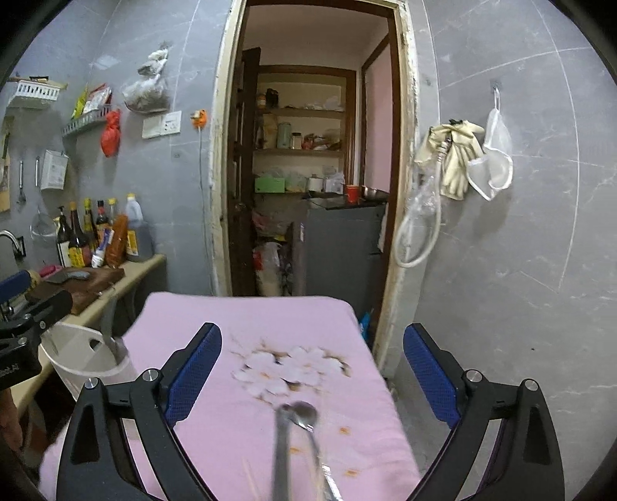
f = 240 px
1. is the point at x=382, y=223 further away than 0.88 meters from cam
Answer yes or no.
yes
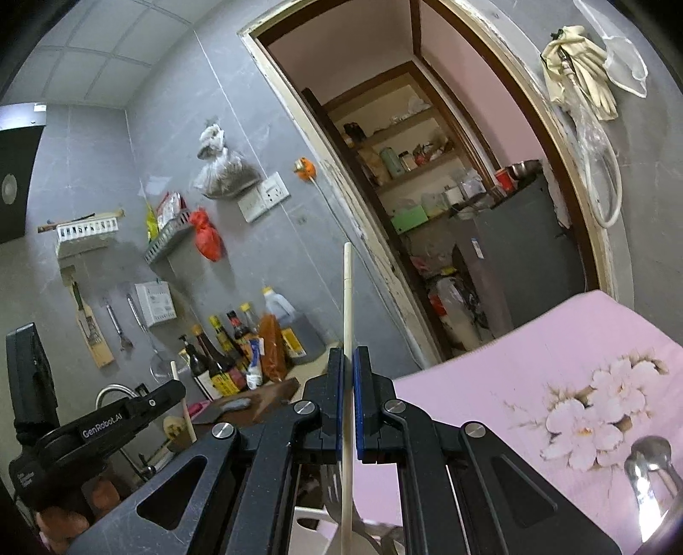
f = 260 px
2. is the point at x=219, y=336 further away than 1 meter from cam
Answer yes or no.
no
